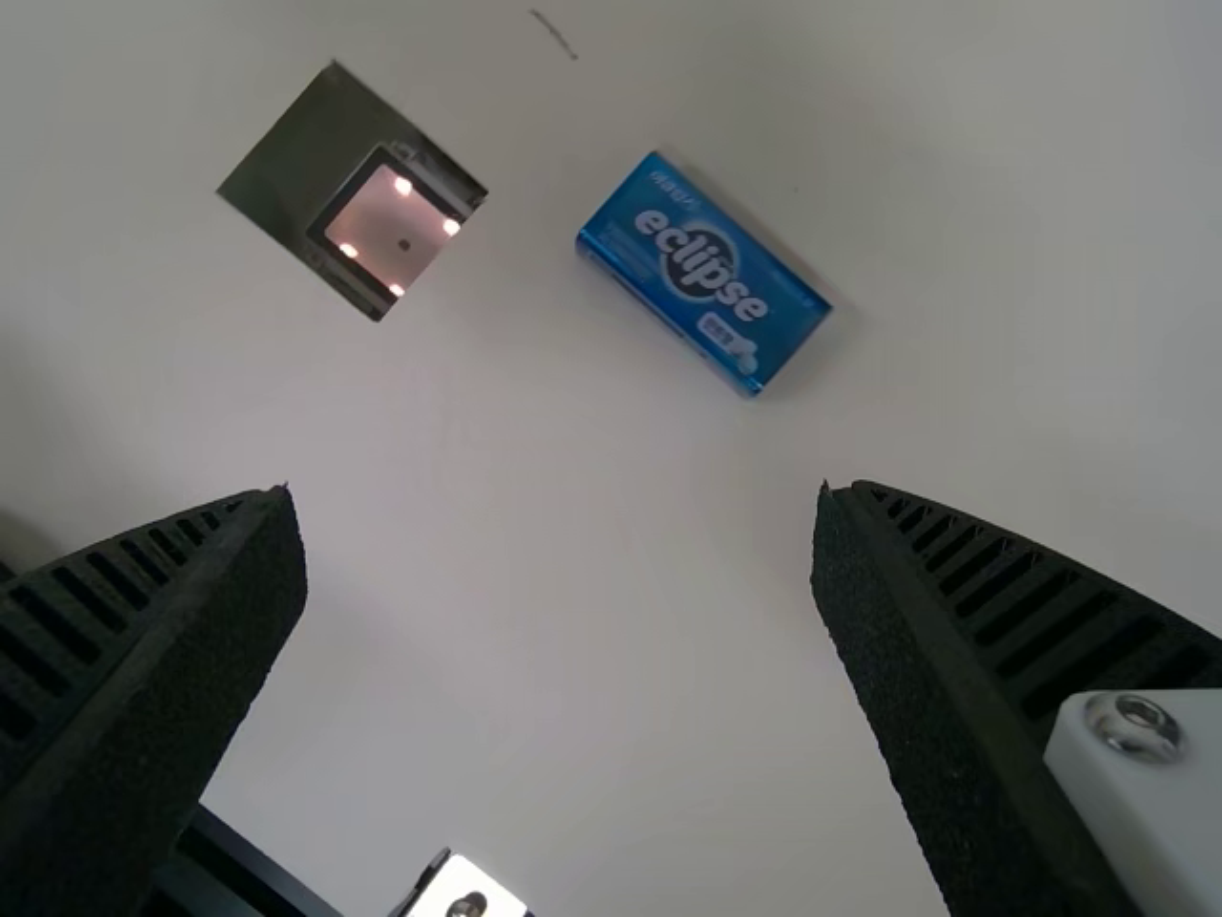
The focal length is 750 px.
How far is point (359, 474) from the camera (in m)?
0.250
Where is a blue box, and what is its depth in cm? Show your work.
Position in the image: (659, 237)
Endpoints: (611, 195), (791, 352)
Span in the image = sqrt((791 - 611)**2 + (352 - 195)**2) = 239 px
Physical span ~ 7.5 cm
Distance from the camera = focal length * physical span / span in the image = 750 * 7.5 / 239 = 23.5 cm
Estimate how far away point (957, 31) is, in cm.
25.7
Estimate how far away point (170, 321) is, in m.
0.246
